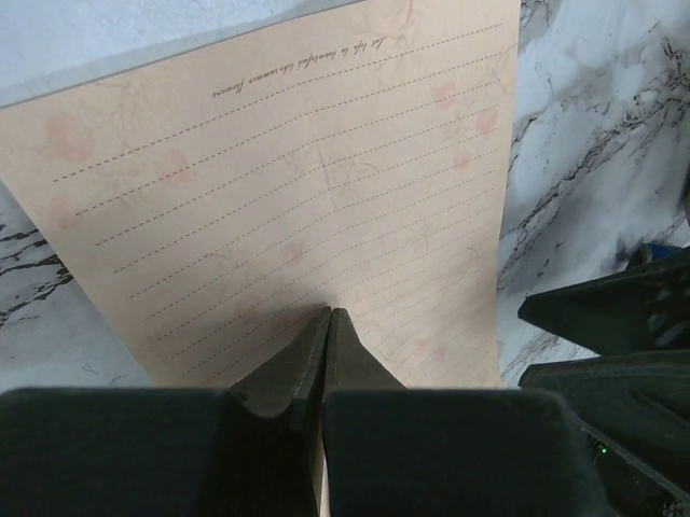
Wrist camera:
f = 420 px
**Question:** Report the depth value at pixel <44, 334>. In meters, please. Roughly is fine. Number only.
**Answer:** 0.10

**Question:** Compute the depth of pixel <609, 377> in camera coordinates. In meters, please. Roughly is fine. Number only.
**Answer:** 0.15

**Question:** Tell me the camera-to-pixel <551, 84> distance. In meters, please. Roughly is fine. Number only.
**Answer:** 0.18

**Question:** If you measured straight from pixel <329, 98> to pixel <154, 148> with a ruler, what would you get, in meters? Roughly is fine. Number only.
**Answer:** 0.05

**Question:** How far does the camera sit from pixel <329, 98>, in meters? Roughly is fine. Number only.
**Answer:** 0.12

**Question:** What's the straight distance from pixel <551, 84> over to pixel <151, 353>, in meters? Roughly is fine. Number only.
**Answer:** 0.18

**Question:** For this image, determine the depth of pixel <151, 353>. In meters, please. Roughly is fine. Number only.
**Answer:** 0.12

